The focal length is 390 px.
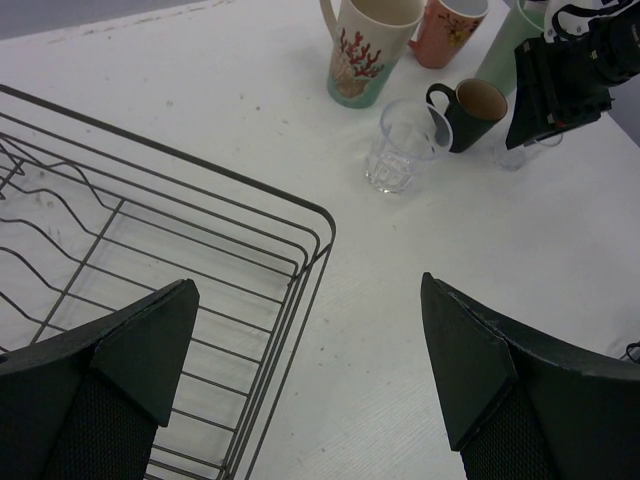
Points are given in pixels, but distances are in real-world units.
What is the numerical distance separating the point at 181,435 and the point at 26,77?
1.453 feet

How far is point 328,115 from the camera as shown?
0.516 m

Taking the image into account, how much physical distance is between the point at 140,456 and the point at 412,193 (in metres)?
0.437

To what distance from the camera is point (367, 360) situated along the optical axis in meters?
0.400

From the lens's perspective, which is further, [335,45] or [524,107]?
[335,45]

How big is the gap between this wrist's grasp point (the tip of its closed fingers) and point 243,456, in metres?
0.264

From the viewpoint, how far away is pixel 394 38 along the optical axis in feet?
1.391

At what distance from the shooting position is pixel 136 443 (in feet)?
0.337

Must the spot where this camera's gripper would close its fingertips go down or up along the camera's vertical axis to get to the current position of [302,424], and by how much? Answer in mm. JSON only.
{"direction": "down", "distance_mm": 146}

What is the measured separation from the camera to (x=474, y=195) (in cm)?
51.2

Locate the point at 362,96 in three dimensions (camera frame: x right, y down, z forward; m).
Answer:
(0.047, -0.191, 0.507)

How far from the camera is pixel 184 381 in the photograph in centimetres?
35.9

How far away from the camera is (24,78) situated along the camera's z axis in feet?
1.486

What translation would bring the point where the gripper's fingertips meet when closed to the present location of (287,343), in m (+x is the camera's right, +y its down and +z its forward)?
(-0.031, 0.076, 0.242)

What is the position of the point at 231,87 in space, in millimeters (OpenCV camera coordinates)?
(-123, -202, 504)

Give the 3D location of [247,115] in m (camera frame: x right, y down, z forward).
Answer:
(-0.099, -0.161, 0.491)

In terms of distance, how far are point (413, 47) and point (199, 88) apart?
32.0 cm

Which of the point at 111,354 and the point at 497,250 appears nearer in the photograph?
the point at 111,354

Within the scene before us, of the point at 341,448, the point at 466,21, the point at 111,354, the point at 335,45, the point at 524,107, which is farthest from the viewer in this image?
the point at 466,21

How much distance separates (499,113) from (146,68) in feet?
1.465

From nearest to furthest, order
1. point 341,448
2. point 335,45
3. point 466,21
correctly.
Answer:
point 341,448 < point 335,45 < point 466,21

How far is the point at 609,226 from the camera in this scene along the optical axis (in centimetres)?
53.8

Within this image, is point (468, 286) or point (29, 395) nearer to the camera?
point (29, 395)

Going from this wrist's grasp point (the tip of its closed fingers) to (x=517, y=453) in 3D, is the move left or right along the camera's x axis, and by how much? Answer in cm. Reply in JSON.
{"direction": "right", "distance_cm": 4.5}

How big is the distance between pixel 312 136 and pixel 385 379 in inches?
11.93

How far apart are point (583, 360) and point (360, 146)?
0.459m

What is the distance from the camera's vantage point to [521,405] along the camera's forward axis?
0.235ft
